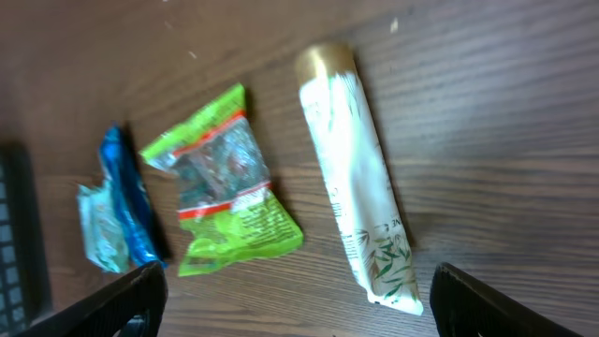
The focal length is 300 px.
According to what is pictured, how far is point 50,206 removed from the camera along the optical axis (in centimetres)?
52.9

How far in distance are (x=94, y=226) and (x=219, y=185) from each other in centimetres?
22.7

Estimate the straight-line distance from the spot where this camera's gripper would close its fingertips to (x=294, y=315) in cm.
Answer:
24.9

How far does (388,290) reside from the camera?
20.6 centimetres

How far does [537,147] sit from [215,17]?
310mm

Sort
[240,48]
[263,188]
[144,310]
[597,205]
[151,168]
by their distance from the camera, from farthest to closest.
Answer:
[151,168] → [240,48] → [263,188] → [597,205] → [144,310]

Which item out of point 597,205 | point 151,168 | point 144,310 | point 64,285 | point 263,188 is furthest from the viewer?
point 64,285

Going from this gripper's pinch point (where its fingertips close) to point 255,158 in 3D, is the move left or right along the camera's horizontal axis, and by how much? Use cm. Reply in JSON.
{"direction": "left", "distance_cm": 3.8}

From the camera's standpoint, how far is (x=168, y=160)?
317 mm

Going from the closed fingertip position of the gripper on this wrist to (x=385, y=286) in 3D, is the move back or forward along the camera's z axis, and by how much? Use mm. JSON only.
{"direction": "forward", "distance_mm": 115}

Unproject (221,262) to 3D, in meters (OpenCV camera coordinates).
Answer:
(-0.077, 0.097, 0.308)

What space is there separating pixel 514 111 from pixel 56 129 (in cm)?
61.3

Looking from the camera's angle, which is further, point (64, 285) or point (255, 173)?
point (64, 285)

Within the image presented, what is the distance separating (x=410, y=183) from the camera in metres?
0.246

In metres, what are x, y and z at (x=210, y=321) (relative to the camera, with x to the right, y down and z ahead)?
(-0.107, 0.192, 0.374)

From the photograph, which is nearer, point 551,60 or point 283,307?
point 551,60

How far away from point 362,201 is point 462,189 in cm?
7.9

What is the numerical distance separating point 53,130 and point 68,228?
6.54 inches

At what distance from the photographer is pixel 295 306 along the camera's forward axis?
312 millimetres

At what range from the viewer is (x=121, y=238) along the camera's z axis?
407 mm

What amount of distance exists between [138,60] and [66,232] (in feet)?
1.110

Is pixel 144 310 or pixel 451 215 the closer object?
pixel 144 310

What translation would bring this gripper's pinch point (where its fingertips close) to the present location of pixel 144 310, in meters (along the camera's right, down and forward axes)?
(-0.042, 0.005, -0.012)

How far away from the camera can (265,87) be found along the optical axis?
0.299 m

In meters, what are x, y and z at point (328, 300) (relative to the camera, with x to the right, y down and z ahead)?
(0.031, 0.130, 0.293)

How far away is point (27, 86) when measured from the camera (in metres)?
0.520

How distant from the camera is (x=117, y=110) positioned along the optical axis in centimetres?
41.2
